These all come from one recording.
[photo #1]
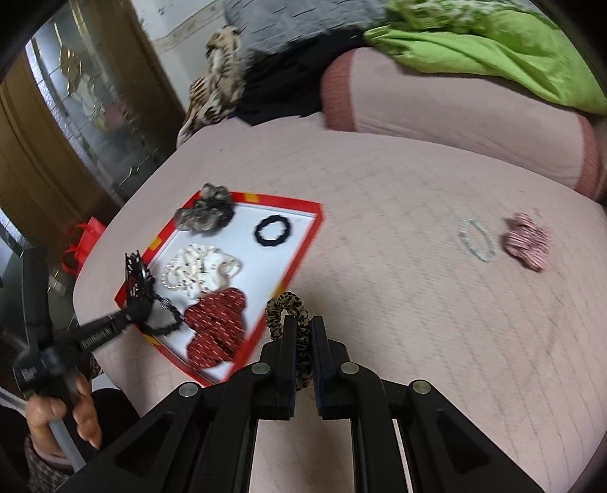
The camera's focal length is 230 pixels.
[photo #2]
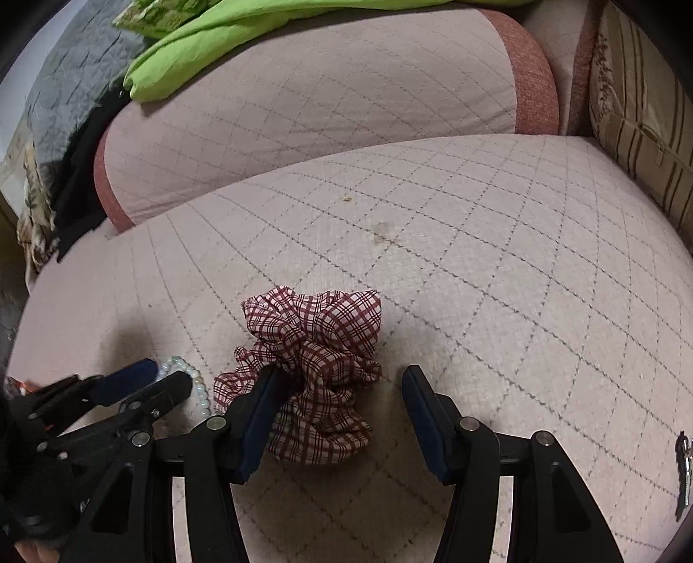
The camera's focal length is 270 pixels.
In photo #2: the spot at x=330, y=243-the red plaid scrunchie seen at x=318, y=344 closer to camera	The red plaid scrunchie seen at x=318, y=344
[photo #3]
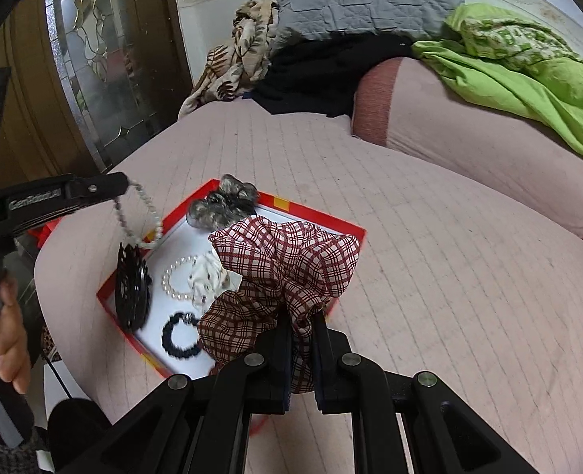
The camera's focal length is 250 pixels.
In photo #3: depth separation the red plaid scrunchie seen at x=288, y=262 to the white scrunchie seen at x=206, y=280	120 millimetres
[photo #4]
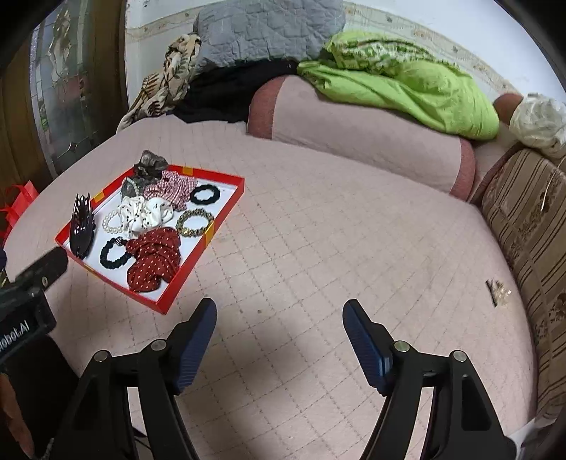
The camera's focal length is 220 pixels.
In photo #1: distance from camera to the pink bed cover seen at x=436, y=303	222 millimetres
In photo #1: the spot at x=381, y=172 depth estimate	363 millimetres
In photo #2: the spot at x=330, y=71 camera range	241 millimetres
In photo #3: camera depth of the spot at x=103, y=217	412 millimetres
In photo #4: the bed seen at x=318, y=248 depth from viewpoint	321 millimetres
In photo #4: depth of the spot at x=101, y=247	254 millimetres
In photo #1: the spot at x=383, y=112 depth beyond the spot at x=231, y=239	91 millimetres
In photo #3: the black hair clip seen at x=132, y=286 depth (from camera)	249 millimetres
